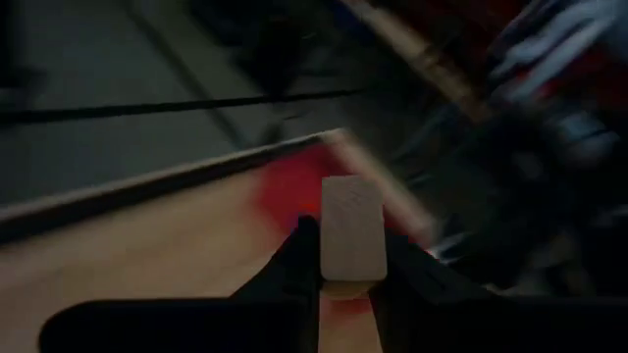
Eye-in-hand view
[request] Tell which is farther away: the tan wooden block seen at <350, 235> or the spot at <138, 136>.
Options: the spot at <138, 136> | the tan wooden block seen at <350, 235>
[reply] the spot at <138, 136>
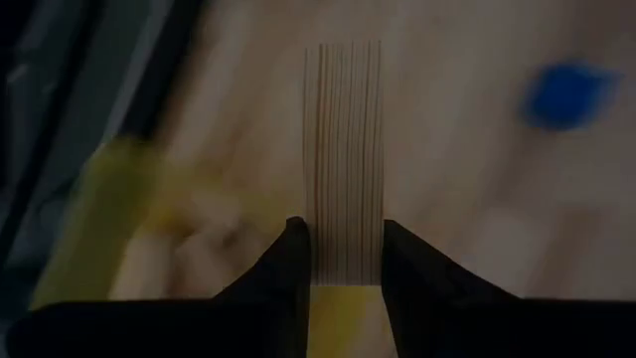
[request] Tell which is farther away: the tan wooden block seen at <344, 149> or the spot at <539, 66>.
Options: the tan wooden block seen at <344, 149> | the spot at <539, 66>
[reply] the spot at <539, 66>
